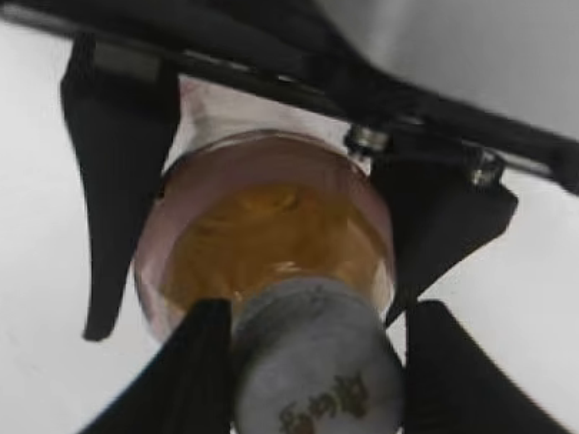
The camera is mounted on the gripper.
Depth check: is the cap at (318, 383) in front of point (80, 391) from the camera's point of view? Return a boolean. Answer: true
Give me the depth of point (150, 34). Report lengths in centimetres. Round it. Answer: I'd say 15 cm.
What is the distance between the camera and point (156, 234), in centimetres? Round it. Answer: Roughly 15 cm from the viewpoint.
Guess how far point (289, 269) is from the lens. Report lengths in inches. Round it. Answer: I'd say 5 in.
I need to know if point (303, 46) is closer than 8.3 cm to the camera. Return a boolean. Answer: false
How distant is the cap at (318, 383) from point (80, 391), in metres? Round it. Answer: I get 0.25 m.
